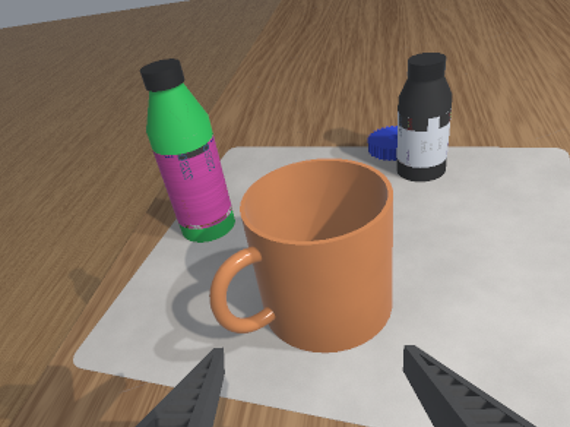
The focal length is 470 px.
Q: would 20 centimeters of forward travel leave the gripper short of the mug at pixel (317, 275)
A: no
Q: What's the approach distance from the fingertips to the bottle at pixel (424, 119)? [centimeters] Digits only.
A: 27.9
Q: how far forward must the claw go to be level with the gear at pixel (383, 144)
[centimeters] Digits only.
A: 35.4
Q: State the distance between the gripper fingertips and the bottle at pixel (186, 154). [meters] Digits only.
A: 0.259
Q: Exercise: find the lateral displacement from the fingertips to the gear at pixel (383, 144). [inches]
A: right: 3.8
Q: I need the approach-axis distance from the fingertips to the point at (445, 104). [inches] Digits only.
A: 10.9
